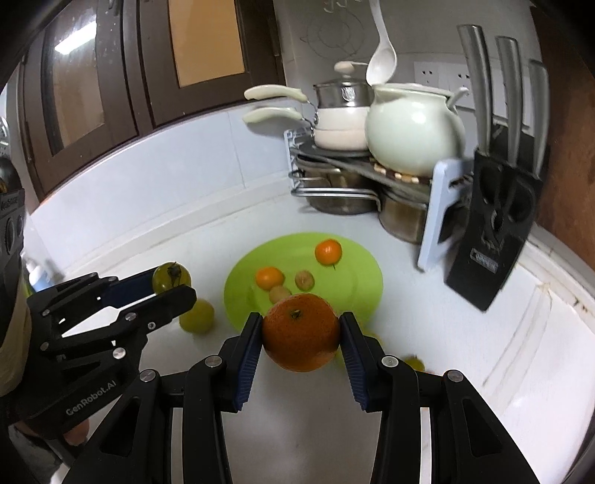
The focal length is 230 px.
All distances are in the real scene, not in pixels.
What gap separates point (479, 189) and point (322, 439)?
0.297 m

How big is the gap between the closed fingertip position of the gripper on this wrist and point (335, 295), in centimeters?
17.6

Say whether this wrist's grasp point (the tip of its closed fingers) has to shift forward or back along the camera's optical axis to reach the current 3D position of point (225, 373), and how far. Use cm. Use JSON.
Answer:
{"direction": "back", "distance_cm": 5.7}

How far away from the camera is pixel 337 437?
0.163 meters

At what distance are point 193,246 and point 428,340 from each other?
453 millimetres

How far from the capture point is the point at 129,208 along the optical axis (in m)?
0.414

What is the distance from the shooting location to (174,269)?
5.28 inches

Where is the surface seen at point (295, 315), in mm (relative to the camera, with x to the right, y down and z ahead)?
(-2, 27, 103)

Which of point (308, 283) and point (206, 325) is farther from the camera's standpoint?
point (308, 283)

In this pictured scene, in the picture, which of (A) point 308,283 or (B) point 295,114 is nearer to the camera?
(A) point 308,283

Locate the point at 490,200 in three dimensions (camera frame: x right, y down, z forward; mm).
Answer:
(202, -59, 177)

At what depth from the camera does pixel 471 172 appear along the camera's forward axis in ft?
0.795

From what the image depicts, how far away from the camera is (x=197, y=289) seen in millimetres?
344

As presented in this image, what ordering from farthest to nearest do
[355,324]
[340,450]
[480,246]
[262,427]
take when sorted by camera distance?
[480,246], [262,427], [340,450], [355,324]

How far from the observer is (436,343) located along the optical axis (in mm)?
223

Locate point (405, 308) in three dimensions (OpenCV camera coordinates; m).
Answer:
(0.135, 0.067, 0.271)

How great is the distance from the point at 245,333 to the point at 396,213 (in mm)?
337

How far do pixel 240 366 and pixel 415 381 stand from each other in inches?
2.41

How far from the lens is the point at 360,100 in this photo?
338mm

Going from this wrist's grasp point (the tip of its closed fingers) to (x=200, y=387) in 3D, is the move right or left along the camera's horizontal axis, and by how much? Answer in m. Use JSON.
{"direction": "left", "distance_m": 0.033}

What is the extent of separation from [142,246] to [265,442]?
1.632 feet

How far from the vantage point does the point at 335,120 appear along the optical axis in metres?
0.363

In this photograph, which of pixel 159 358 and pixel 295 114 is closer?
pixel 159 358

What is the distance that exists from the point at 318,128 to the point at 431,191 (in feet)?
0.896

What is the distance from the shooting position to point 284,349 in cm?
9.8

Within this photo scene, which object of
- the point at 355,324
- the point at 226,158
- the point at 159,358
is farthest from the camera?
the point at 226,158

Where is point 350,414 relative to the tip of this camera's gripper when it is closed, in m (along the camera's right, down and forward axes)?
(0.047, 0.117, 0.052)
